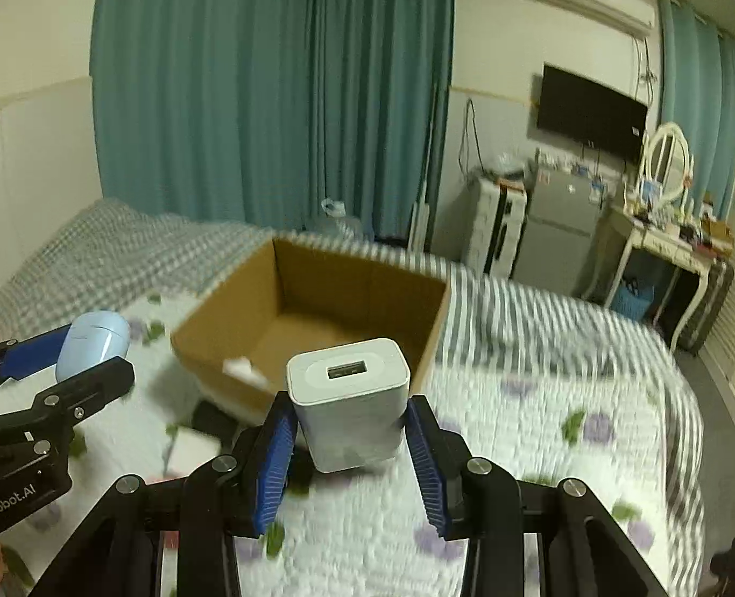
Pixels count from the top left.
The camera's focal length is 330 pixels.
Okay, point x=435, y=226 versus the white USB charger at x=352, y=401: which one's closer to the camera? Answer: The white USB charger at x=352, y=401.
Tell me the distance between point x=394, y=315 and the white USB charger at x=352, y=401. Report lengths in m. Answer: About 0.302 m, straight-line.
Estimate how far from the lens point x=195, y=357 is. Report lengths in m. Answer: Close to 0.257 m.
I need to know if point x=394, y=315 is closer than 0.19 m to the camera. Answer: no
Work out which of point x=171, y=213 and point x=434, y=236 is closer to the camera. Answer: The nearer one is point x=171, y=213.
